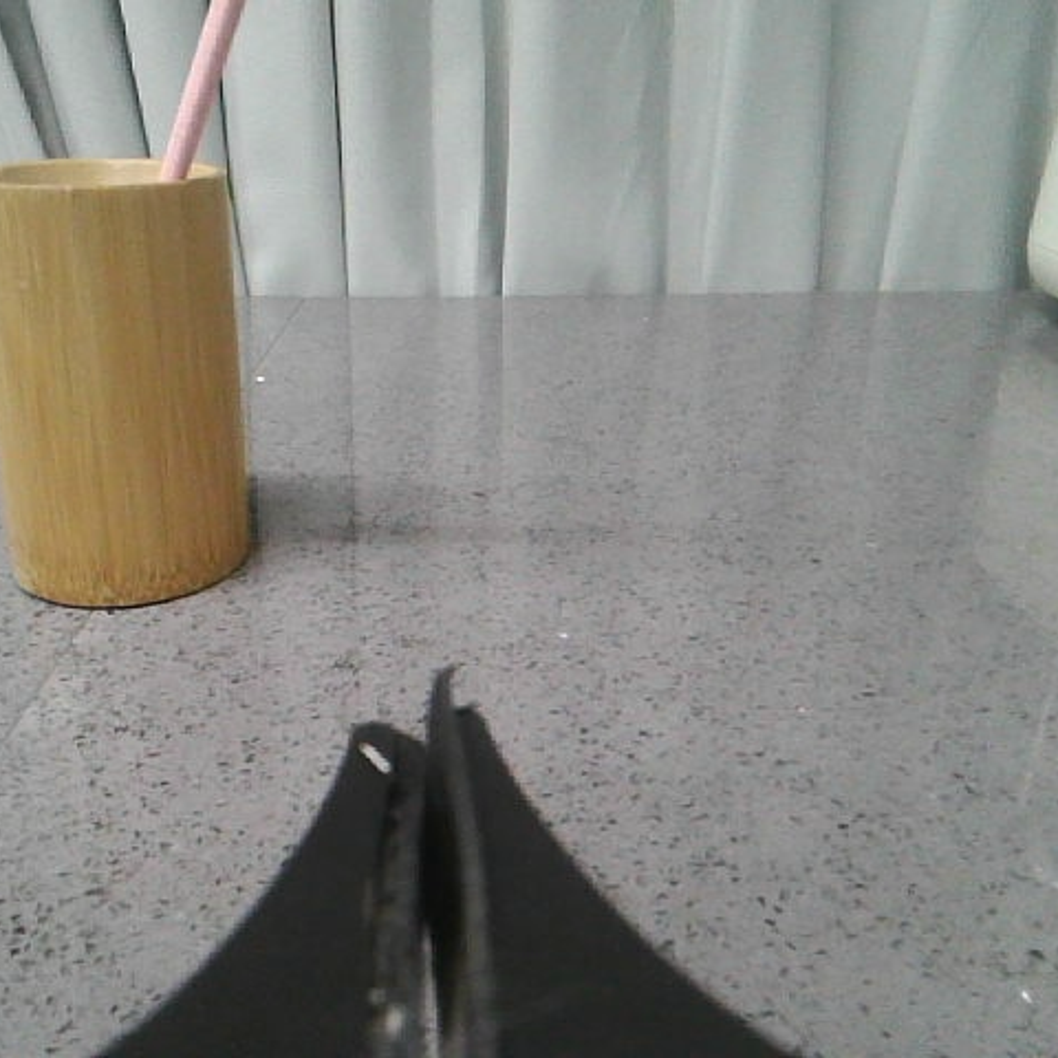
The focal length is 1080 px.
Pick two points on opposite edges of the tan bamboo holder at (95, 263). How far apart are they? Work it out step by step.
True size: about 15.0 cm
Opposite edges: (85, 159), (129, 604)
Size in the image = sqrt((129 - 85)^2 + (604 - 159)^2) = 447 px
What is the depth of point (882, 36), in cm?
66.3
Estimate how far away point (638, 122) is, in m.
0.697
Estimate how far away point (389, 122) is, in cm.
70.9
